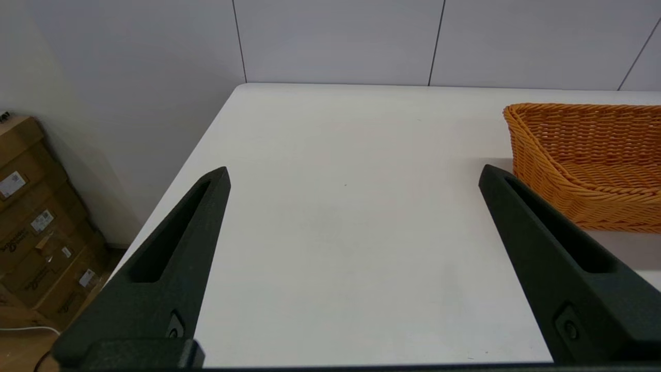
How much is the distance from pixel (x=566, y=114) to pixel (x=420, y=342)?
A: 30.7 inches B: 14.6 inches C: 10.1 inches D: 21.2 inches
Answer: B
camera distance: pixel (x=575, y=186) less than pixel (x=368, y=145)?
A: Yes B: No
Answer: A
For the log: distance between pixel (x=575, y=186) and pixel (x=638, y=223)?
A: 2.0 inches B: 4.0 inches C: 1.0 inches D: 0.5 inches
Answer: B
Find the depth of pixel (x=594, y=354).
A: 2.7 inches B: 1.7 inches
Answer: A
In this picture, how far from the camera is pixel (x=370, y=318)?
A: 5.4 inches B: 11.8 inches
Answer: B
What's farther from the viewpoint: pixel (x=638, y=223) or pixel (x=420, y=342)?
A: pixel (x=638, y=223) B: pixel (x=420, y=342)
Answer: A
